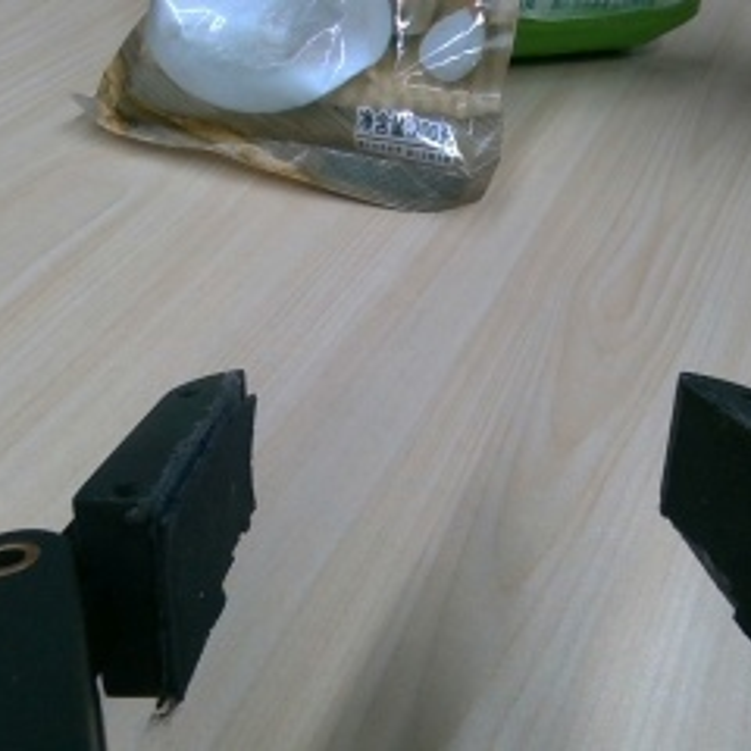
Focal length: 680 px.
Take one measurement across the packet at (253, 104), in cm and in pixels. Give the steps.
True size: about 14.1 cm
Endpoints: (98, 104), (499, 104)
Size in the image = 499 - 98 = 401 px
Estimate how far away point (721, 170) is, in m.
0.262
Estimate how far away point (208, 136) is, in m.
0.232
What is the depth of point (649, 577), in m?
0.161
